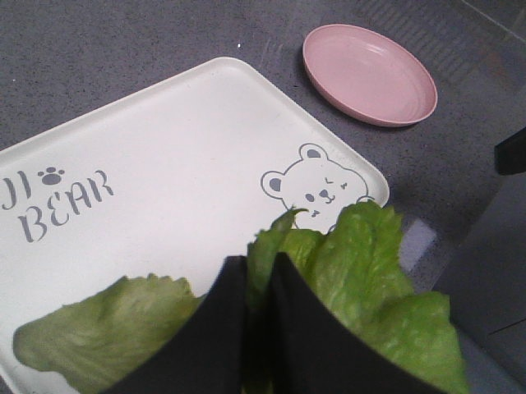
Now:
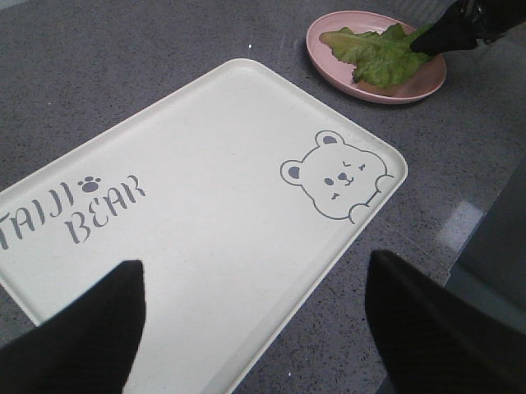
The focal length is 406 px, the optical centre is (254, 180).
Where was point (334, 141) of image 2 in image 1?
[318, 156]
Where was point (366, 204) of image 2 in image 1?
hidden
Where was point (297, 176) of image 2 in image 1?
[277, 189]
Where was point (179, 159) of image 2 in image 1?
[154, 158]
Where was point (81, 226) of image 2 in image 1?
[37, 222]
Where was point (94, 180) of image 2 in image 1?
[56, 171]
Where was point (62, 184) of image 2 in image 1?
[19, 172]
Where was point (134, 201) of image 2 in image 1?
[100, 200]
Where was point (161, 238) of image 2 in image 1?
[127, 244]
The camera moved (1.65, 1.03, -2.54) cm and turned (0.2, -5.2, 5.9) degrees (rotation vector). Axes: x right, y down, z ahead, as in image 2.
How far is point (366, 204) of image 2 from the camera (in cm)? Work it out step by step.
Same point in image 1: hidden, so can't triangulate
Estimated depth ≈ 43.1 cm
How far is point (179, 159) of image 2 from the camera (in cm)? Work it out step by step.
Same point in image 1: (154, 158)
Lens distortion: small
Corrected for the turn = (154, 158) rotated by (-0.2, 5.2, -5.9) degrees = (191, 168)
Shift in x = 191 − 179 = 12 px
Pixels from centre = 191 − 254 = -63 px
Depth = (focal length × move right − pixels from centre × move ahead) ÷ shift = (406 × 1.65 − (-63) × (-2.54)) ÷ 12 = (669.9 − 160.02) ÷ 12 = 509.88 ÷ 12 = 42.5 cm
